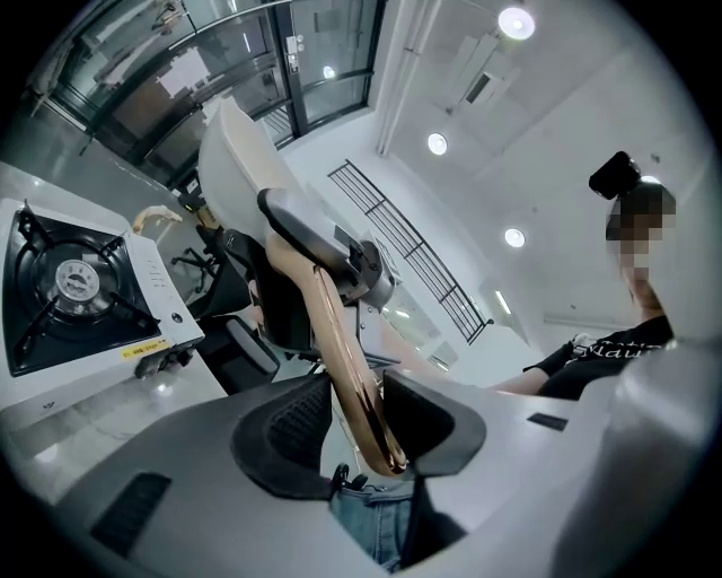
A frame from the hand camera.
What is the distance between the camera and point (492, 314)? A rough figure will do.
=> about 17 ft
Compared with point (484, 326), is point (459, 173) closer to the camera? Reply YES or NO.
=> YES
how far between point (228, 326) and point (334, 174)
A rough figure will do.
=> about 16 ft
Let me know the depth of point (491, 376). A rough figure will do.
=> about 9 ft
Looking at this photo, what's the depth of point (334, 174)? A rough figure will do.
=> about 13 ft
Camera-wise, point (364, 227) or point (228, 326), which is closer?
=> point (228, 326)
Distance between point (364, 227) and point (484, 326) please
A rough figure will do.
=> about 14 ft
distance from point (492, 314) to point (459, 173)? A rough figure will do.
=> about 15 ft
